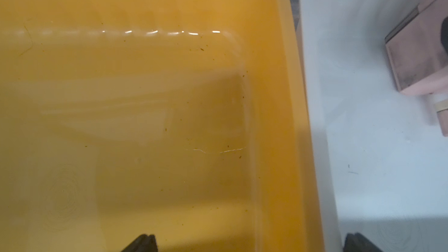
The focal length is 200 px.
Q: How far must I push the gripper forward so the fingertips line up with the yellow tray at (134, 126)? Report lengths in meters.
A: The yellow tray at (134, 126) is 0.083 meters ahead.
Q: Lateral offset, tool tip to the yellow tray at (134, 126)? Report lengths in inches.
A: It comes to 3.6 inches left.
